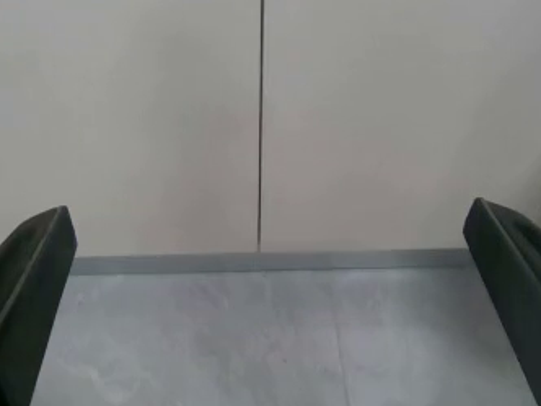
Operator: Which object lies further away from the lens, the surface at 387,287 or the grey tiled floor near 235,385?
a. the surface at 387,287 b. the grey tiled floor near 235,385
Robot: a.
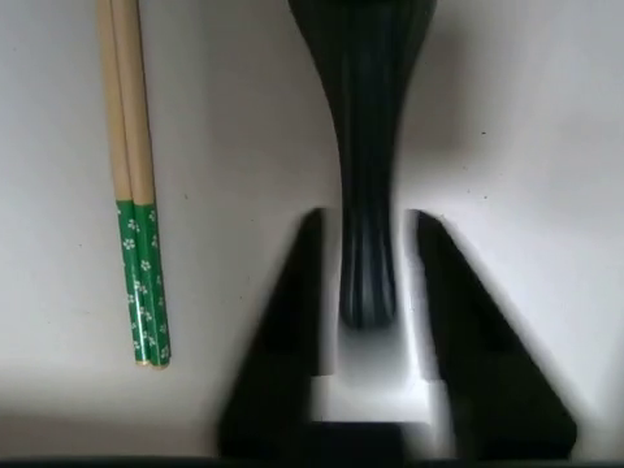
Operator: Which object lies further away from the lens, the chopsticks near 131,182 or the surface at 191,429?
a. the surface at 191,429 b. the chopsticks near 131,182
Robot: a.
